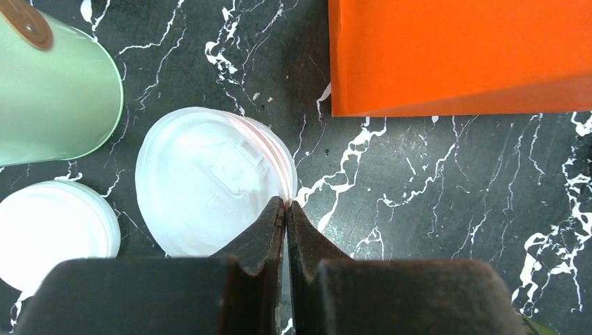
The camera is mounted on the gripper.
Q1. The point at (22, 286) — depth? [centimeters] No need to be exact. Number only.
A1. 22

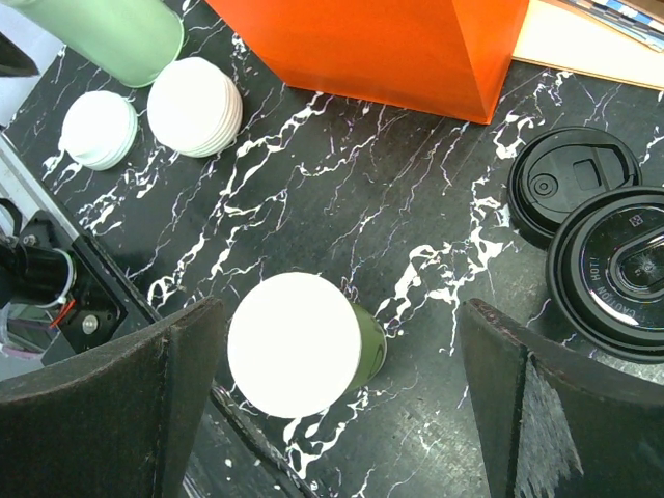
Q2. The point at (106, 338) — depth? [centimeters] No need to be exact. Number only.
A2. 48

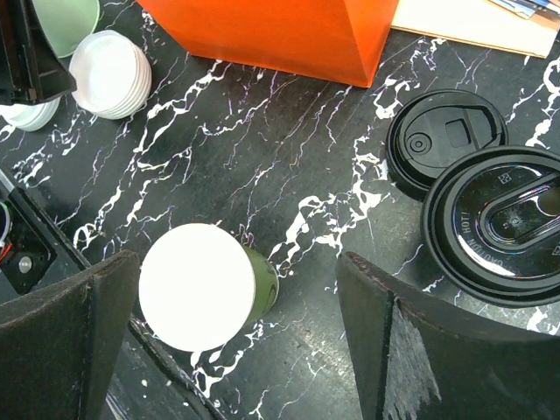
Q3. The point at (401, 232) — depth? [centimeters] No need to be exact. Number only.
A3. 33

